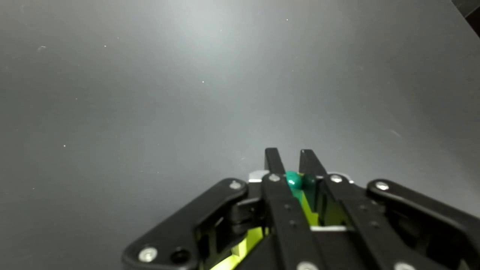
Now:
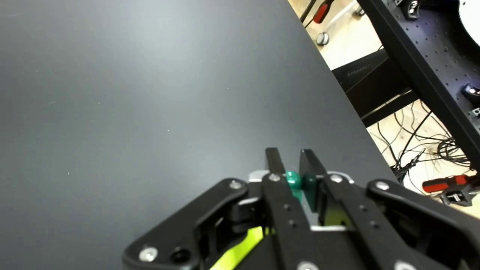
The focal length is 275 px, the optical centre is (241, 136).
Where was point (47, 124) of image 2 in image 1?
[36, 78]
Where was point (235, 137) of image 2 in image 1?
[301, 90]
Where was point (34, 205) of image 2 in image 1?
[18, 191]
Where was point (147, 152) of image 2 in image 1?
[173, 114]
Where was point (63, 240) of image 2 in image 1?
[58, 243]
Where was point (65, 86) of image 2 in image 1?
[59, 25]
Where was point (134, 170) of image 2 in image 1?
[155, 140]
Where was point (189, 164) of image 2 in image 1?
[235, 130]
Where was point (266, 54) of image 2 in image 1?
out of view
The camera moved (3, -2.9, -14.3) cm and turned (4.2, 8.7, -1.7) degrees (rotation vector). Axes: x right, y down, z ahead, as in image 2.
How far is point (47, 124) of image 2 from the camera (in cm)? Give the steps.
Match in image 1: (36, 78)
Lens distortion: small
Without the rotation = (36, 78) rotated by (-4.2, -8.7, 1.7) degrees = (-32, 85)
Disparity in x = -32 − 47 = -79 px
Pixels from centre = -32 − 241 = -273 px
Depth = (focal length × move right − pixels from centre × move ahead) / disparity = (275 × 3 − (-273) × (-14.3)) / (-79) = (825 − 3903.9) / (-79) = -3078.9 / (-79) = 39.0 cm
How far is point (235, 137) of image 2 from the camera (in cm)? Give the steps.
Match in image 1: (301, 90)
Lens distortion: small
Without the rotation = (301, 90) rotated by (-4.2, -8.7, 1.7) degrees = (259, 112)
Disparity in y = 112 − 137 = -25 px
Pixels from centre = 112 − 136 = -24 px
Depth = (focal length × move down − pixels from centre × move ahead) / disparity = (275 × (-2.9) − (-24) × (-14.3)) / (-25) = (-797.5 − 343.2) / (-25) = -1140.7 / (-25) = 45.6 cm
